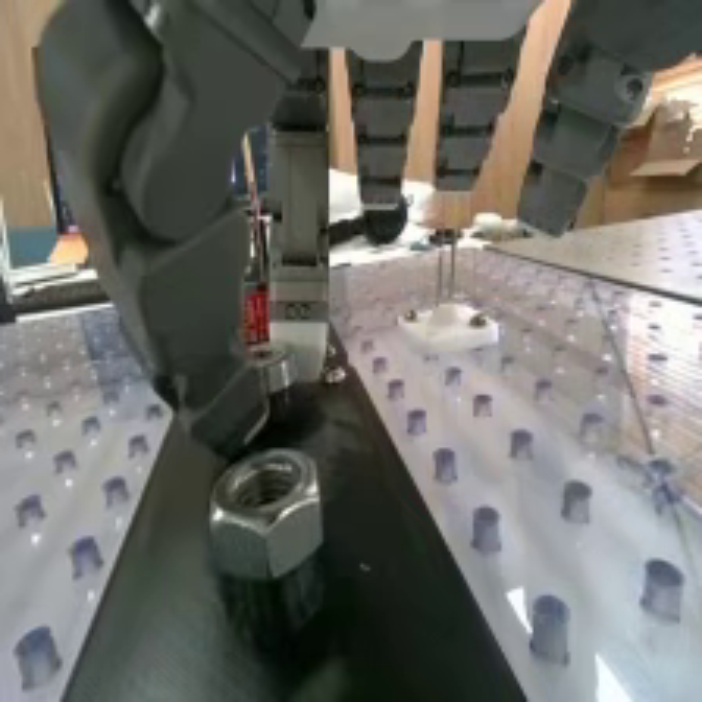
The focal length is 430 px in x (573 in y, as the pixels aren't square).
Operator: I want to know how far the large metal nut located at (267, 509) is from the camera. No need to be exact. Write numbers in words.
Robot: Seven centimetres
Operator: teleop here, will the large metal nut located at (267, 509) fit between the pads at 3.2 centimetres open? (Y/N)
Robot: Y
